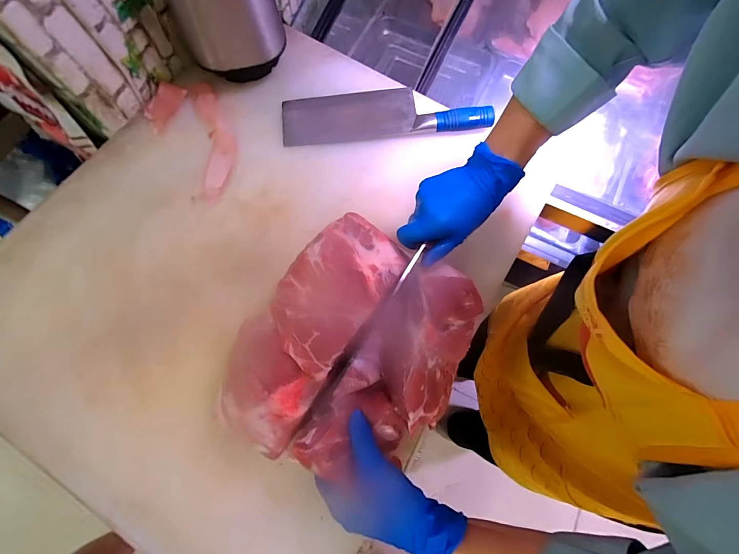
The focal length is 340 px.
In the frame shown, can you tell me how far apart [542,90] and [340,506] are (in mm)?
433

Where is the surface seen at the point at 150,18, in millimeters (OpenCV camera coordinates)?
(-314, -371, 488)

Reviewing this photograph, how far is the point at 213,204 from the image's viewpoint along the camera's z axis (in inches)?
18.98

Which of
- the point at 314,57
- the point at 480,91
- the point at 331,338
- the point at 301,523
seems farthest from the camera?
the point at 480,91

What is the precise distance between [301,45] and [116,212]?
0.398 metres

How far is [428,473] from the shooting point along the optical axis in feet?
3.724

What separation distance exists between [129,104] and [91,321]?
31.7cm

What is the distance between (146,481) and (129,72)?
541 millimetres

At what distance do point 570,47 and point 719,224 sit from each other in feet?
0.645

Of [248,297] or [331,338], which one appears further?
[248,297]

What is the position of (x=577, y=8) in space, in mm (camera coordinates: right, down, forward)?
(177, -229, 290)

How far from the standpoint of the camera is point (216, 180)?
0.491 m

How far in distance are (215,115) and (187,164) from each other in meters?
0.089

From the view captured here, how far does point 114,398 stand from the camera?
16.03 inches

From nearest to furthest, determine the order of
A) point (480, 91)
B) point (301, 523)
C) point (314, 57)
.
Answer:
point (301, 523) < point (314, 57) < point (480, 91)

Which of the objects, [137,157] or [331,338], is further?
[137,157]

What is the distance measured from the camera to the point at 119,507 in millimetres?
372

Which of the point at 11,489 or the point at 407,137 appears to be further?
the point at 11,489

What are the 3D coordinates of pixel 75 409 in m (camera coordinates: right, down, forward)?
(-0.337, 0.152, 0.391)

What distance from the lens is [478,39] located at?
3.539 ft

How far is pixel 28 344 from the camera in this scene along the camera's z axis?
38.3cm

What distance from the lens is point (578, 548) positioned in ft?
0.837

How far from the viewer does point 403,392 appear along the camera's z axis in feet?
1.084
